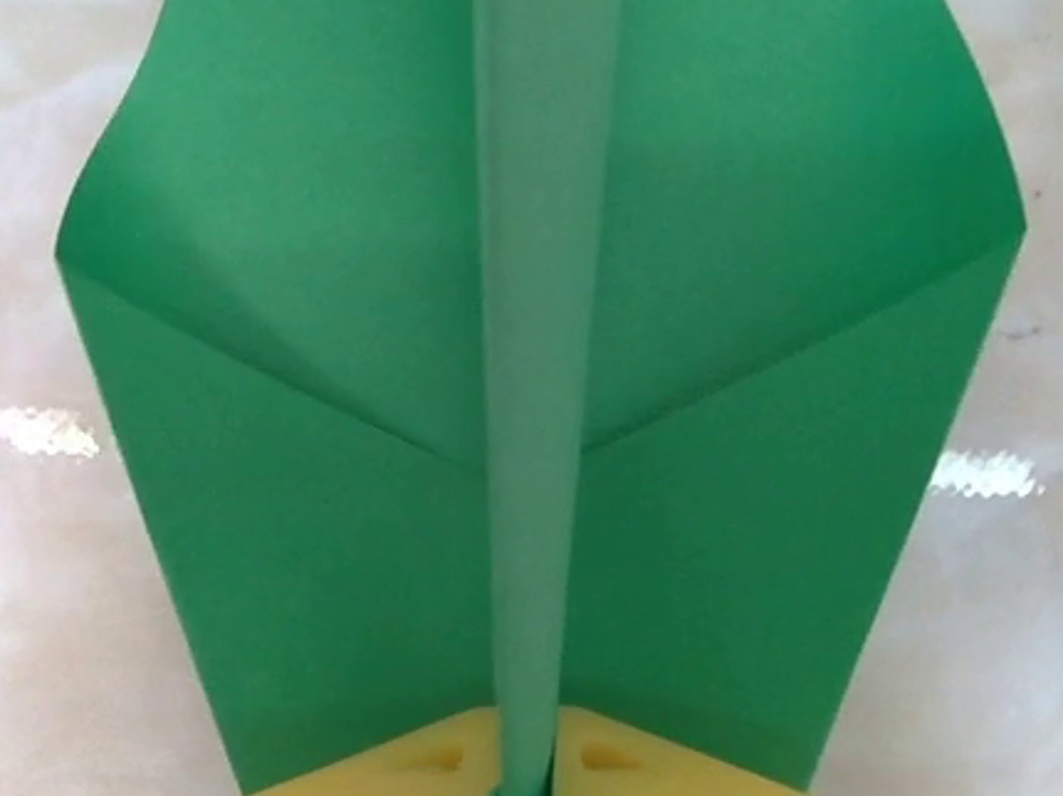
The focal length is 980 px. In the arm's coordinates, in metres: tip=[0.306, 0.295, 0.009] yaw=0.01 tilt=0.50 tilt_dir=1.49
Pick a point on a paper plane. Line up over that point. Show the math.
Paper plane: pixel (547, 278)
Going straight down, the gripper lands at: (527, 741)
Offset right in the image ≈ 0.002 m
Offset up in the image ≈ 0.045 m
Image right, in the arm's axes = (cos(yaw), sin(yaw)) = (cos(0.01), sin(0.01)) = (1.000, 0.010)
Image up, in the arm's axes = (-sin(yaw), cos(yaw)) = (-0.010, 1.000)
Move = offset right × image right + offset up × image up = 0.002 × (1.000, 0.010) + 0.045 × (-0.010, 1.000) = (0.002, 0.045) m
Goal = tip + move = (0.306, 0.295) + (0.002, 0.045) = (0.308, 0.340) m
Length of the move = √(0.002² + 0.045²) = 0.045 m
Lined up to begin with (within 0.02 m)? 0.045 ≥ 0.02, so no
